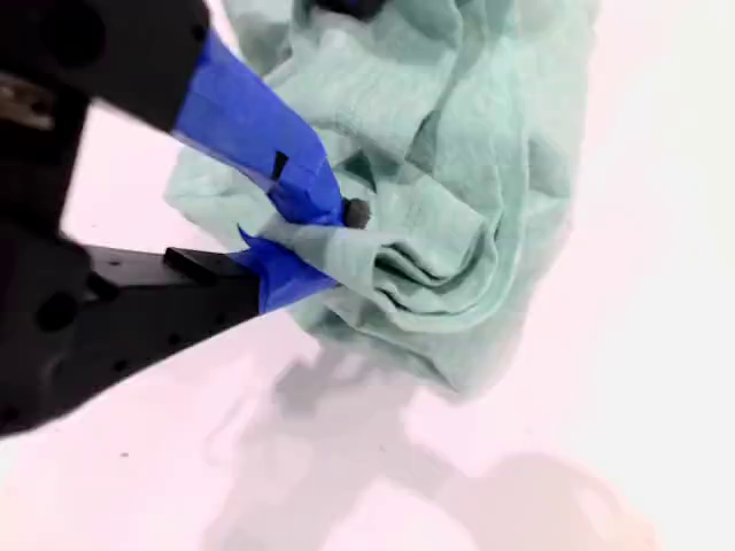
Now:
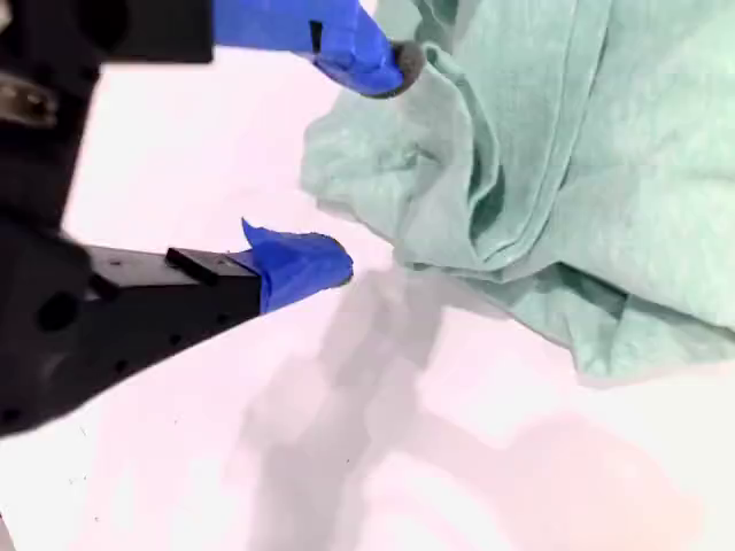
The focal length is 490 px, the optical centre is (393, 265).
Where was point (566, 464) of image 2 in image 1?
[315, 347]
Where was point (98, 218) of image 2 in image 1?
out of view
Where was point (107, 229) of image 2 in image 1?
out of view
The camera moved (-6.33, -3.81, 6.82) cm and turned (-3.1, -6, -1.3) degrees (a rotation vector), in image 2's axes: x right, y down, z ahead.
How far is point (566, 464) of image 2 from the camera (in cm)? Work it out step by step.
Match in image 1: (315, 347)
Lens distortion: too large to triangulate
Estimated depth ≈ 14.9 cm
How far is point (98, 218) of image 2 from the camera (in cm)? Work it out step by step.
Match in image 1: out of view, so can't triangulate
Estimated depth ≈ 33.3 cm
